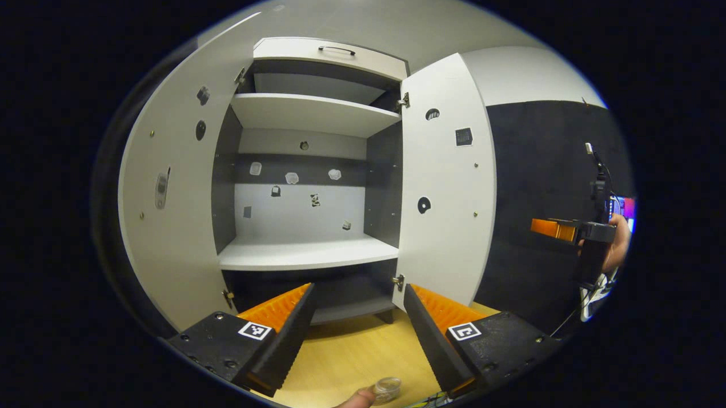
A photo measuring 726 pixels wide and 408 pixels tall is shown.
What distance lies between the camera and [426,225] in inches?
15.04

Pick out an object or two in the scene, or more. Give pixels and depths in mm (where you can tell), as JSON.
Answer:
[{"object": "pale wood-grain desk", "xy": [352, 358]}, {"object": "clear glass bottle", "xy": [386, 389]}, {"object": "matte grey cabinet", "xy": [308, 186], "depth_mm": 620}]

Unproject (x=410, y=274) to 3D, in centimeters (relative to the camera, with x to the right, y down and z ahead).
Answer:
(12.0, 19.9, 41.4)

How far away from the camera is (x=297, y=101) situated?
1.233 feet

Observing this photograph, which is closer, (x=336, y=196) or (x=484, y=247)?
(x=484, y=247)

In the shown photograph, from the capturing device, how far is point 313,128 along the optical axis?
0.578m

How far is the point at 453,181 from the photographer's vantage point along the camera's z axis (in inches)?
12.48

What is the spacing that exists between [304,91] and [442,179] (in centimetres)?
59.8

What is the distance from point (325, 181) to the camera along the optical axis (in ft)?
2.118

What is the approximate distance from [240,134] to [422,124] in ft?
1.892

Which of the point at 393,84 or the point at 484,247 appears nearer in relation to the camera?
the point at 484,247

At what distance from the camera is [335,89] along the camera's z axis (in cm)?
53.0

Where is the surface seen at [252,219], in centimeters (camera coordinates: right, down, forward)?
(-37.8, 6.0, 53.9)

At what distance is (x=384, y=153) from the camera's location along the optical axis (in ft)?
1.886

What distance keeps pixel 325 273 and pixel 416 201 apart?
46.3cm

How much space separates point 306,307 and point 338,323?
1.800 feet

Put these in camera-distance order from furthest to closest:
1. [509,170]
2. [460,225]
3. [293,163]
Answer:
1. [509,170]
2. [293,163]
3. [460,225]

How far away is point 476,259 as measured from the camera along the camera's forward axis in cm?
25.8
